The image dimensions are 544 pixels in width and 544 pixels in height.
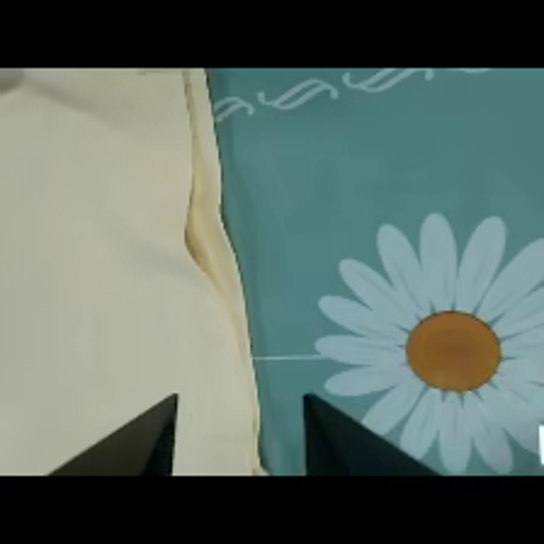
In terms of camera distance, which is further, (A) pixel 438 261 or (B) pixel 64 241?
(B) pixel 64 241

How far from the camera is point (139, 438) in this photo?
153mm

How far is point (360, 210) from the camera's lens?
233 millimetres

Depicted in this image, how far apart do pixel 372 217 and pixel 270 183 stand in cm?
4.6

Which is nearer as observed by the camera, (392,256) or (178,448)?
(392,256)

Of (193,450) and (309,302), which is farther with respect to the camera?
(193,450)

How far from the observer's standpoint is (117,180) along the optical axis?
0.873ft

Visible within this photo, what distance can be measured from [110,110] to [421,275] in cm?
15.6

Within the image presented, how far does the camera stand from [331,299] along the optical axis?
25.2cm

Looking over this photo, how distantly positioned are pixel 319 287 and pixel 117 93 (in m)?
0.126

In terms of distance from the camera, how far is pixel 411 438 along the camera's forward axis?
0.866ft

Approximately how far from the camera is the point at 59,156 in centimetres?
27.2

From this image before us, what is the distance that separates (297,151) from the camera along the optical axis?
233 mm

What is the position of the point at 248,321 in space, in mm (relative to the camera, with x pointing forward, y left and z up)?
(271, -6, -9)

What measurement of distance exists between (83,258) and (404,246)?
161 millimetres

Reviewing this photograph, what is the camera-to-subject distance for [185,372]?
0.296 m

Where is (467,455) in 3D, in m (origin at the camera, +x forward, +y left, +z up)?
(0.257, -0.106, -0.070)

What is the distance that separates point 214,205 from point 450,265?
0.105 m

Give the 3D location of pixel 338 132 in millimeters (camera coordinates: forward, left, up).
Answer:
(224, -41, 69)

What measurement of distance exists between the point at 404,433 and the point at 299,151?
140 mm

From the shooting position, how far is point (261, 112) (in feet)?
0.759
